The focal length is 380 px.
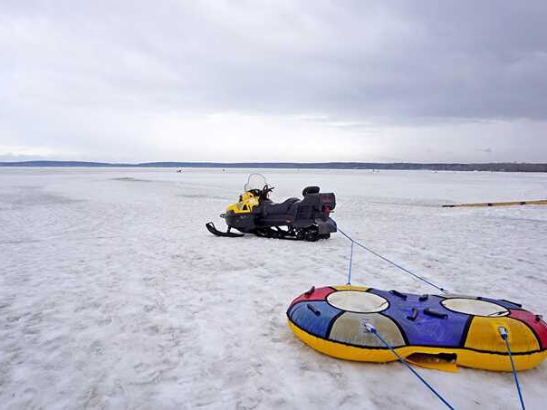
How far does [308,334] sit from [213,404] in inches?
43.5

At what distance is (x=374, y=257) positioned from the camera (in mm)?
7526

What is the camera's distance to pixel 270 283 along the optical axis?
577cm

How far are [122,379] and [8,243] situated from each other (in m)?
7.25

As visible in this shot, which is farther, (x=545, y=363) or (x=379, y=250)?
(x=379, y=250)

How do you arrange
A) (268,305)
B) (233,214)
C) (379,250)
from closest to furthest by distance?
(268,305) < (379,250) < (233,214)

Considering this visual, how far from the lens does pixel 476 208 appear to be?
15.6 meters

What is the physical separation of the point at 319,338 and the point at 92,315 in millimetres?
2784

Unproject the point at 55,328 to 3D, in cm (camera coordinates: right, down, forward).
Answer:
(-241, 137, 412)

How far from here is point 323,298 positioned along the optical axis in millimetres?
4028

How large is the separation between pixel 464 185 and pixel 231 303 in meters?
38.0

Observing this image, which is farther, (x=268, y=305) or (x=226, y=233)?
(x=226, y=233)

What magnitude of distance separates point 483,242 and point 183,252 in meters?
6.99

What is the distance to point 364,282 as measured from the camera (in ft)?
19.2

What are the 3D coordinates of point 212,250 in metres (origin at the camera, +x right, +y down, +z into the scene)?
(-1.33, 0.99, 8.14)

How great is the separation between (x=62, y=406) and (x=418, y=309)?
10.5 ft

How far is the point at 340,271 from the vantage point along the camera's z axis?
6490 millimetres

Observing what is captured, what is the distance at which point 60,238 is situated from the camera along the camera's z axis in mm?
9289

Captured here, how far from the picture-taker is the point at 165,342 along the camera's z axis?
12.6 feet

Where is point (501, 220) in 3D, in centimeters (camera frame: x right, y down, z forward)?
(759, 52, 1263)

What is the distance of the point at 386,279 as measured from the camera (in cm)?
606

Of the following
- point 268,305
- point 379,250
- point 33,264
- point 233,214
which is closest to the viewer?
point 268,305

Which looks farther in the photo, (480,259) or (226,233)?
(226,233)
